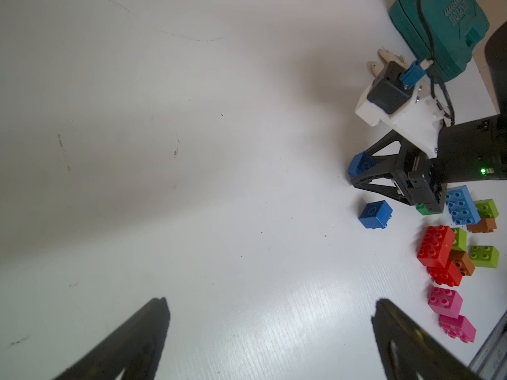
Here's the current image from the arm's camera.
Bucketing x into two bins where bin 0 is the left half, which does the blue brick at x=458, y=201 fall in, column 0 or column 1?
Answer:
column 1
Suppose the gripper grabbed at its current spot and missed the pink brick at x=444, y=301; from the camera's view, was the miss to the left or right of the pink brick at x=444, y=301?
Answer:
left
